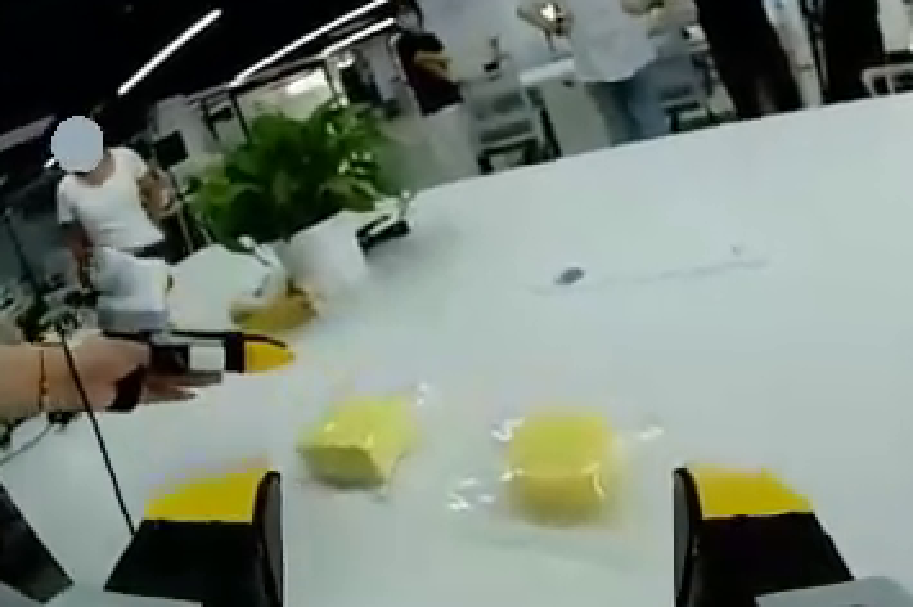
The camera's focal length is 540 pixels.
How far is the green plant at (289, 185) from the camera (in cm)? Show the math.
Real size ≈ 19.6 cm
Edges: (273, 113), (300, 229)
Size in pixels = √((300 − 273)² + (229 − 113)²) = 119 px
Depth = focal length × real size / size in pixels = 540 × 19.6 / 119 = 88.9 cm
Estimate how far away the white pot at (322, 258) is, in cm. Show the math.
Real size ≈ 12.7 cm
Edges: (294, 277), (358, 245)
Size in pixels = √((358 − 294)² + (277 − 245)²) = 72 px
Depth = focal length × real size / size in pixels = 540 × 12.7 / 72 = 95.2 cm
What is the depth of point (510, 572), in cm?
30.6
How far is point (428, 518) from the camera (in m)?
0.378
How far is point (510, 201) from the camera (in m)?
1.079
